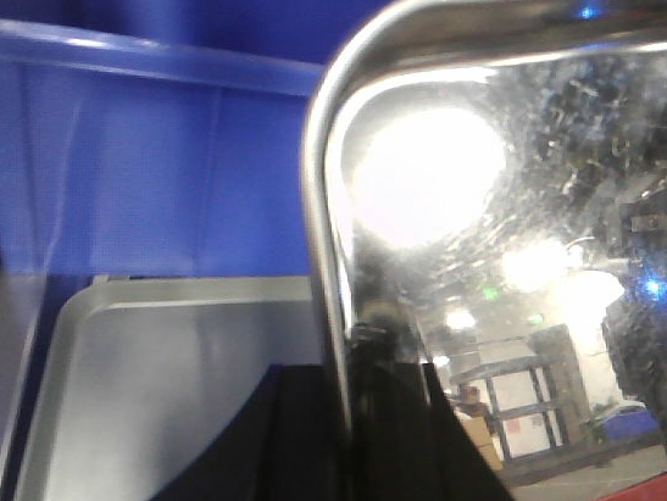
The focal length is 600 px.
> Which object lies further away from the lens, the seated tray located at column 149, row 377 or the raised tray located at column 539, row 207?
The seated tray.
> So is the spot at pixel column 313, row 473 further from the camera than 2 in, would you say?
Yep.
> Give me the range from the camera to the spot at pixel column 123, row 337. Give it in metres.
0.395 m.
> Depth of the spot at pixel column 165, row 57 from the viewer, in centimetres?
28.9 cm.
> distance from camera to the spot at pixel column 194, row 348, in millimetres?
400 mm.
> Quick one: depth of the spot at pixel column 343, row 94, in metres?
0.134 m.
